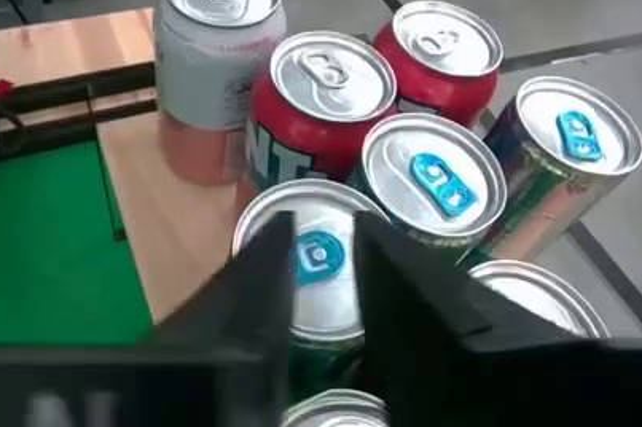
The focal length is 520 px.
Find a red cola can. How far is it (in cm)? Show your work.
Position in the image: (438, 43)
Endpoints: (375, 44), (497, 75)
Apparent span = √((497 − 375)² + (75 − 44)²) = 126 px
Actual span ≈ 5.7 cm
Depth = focal length × actual span / apparent span = 520 × 5.7 / 126 = 23.5 cm
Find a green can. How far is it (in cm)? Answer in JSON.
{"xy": [322, 201], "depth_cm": 16.4}
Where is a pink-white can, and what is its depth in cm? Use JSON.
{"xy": [219, 16], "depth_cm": 22.8}
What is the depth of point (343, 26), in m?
2.02
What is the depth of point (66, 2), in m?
1.86
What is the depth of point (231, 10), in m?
0.23
